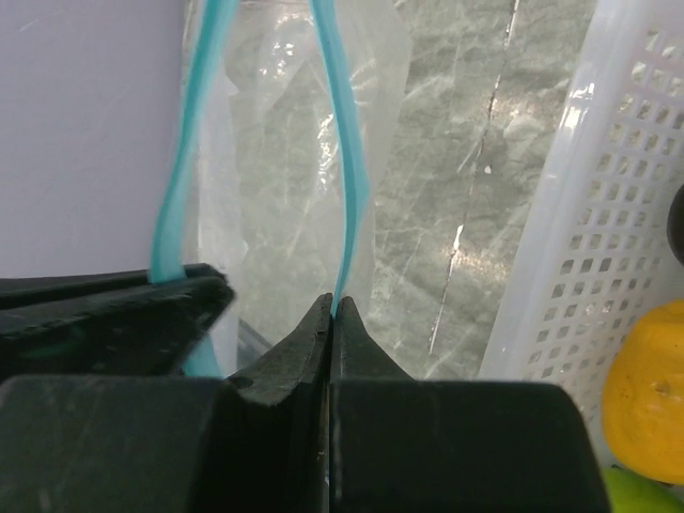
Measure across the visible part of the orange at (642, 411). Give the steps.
True size ≈ 6.8 cm
Endpoints: (642, 317), (642, 475)
Apparent size = 475 − 317 = 158 px
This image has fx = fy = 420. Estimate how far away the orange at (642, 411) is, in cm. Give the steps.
Depth = focal length × true size ÷ apparent size = 420 × 6.8 ÷ 158 = 18.1 cm
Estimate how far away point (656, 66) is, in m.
0.147
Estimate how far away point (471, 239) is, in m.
0.296
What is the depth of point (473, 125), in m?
0.286
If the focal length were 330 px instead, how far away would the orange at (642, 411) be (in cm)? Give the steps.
Depth = focal length × true size ÷ apparent size = 330 × 6.8 ÷ 158 = 14.2 cm
